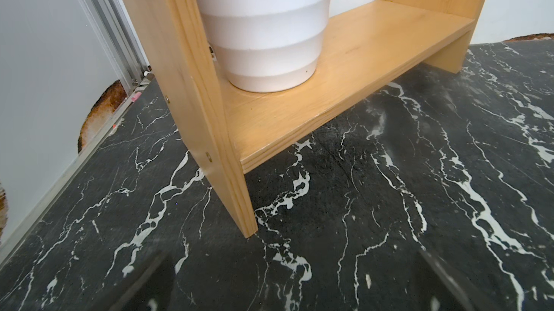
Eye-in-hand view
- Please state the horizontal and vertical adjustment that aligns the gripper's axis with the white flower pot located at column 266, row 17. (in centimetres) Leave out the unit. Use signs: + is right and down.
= -1.9, -6.9
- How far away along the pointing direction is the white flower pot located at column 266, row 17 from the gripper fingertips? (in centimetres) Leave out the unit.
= 12.1
